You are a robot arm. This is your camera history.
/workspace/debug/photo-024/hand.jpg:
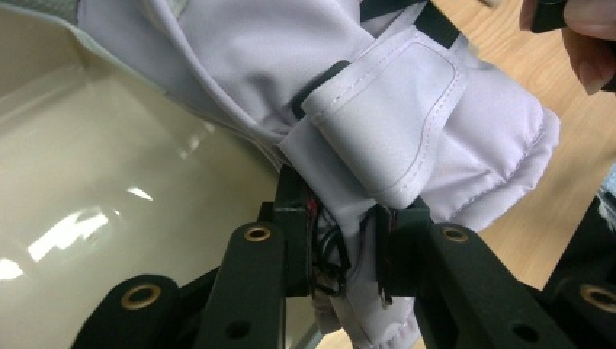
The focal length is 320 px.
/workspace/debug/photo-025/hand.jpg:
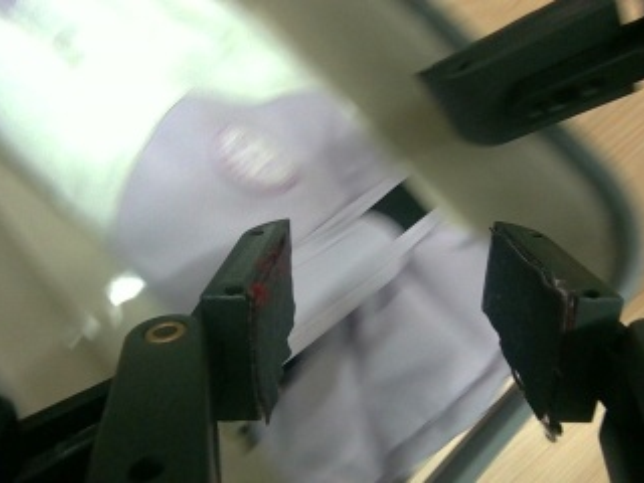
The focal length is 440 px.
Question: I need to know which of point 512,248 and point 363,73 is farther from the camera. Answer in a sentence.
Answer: Between point 512,248 and point 363,73, the greater distance from the camera belongs to point 363,73.

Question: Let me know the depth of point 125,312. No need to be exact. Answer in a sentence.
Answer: From where the picture was taken, point 125,312 is about 203 millimetres away.

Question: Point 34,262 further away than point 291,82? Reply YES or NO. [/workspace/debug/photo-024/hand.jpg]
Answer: YES

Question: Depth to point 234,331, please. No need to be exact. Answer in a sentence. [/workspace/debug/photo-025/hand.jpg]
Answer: The depth of point 234,331 is 70 millimetres.

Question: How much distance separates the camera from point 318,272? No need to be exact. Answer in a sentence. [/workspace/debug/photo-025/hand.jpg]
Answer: Point 318,272 has a depth from the camera of 134 millimetres.

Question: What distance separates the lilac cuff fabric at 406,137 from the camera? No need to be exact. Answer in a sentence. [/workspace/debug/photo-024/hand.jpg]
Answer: The lilac cuff fabric at 406,137 is at a depth of 77 millimetres.

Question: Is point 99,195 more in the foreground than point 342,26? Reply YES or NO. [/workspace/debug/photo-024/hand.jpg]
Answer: NO

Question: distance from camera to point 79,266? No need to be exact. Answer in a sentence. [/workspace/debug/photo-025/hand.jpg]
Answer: Point 79,266 appears at a camera distance of 207 millimetres.

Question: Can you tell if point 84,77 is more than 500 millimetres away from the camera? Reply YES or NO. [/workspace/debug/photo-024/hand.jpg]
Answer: NO

